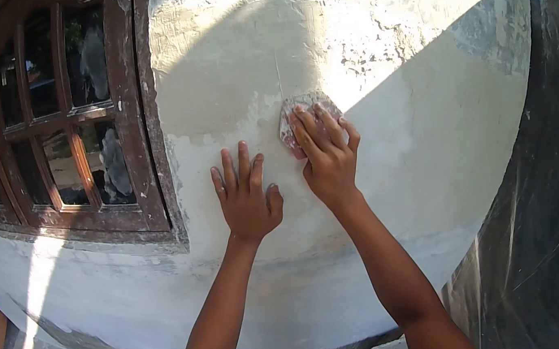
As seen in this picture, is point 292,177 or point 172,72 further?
point 292,177

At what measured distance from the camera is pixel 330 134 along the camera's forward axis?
351 millimetres

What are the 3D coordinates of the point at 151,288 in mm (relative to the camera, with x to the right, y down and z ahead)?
(-332, 301, 543)

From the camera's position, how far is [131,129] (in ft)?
1.240

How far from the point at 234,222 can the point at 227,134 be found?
153 millimetres

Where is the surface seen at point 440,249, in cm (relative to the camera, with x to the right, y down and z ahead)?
(49.6, 23.4, 62.7)

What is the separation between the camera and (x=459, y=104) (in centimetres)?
39.9

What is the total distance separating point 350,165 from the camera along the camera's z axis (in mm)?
364

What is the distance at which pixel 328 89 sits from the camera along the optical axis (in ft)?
1.191

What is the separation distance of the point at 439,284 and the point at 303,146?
93.6 cm

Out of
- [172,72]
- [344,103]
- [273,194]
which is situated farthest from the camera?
[273,194]

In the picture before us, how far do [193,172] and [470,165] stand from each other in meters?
0.622

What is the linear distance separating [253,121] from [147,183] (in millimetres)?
244

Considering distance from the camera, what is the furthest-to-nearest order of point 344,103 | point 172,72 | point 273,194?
point 273,194 > point 344,103 > point 172,72

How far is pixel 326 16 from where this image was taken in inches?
12.04

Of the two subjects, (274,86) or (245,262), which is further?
(245,262)

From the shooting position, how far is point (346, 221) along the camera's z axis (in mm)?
366

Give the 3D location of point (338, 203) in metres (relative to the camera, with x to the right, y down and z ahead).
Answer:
(0.089, 0.044, 0.369)

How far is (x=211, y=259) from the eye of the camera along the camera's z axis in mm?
501

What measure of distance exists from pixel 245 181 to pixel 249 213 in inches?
2.17

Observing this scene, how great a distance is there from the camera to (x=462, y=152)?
1.491 ft

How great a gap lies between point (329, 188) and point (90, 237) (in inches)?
22.59
